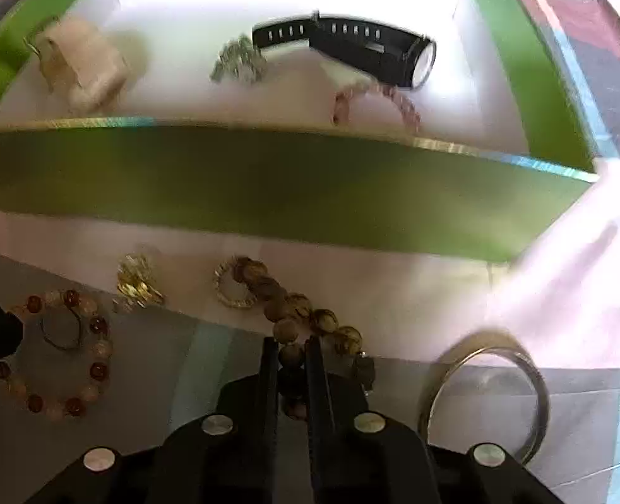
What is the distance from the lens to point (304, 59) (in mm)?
215

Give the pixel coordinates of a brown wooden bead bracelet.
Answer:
(286, 330)

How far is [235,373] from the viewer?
0.478 feet

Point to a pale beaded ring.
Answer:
[233,288]

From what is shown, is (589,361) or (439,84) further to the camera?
(439,84)

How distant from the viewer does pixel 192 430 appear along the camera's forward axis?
7.3 centimetres

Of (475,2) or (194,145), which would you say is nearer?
(194,145)

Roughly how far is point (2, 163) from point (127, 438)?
12.7 centimetres

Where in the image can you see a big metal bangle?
(488, 402)

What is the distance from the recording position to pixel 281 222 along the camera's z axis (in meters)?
0.154

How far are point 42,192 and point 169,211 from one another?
65mm

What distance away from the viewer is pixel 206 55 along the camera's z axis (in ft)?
0.709

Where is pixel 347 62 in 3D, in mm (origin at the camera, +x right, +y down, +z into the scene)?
(23, -110, 206)

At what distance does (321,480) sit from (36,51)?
239 mm

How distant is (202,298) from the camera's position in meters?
0.157

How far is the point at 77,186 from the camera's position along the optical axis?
0.455 ft

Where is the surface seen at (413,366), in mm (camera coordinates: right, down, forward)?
(42, 46, 149)

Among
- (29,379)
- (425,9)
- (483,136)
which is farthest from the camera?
(425,9)

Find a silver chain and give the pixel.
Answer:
(239,60)

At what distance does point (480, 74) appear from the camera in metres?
0.202

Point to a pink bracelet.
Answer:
[375, 105]

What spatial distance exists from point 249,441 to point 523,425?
0.128 meters

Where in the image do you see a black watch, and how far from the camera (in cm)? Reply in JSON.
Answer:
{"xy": [362, 48], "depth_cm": 19.1}
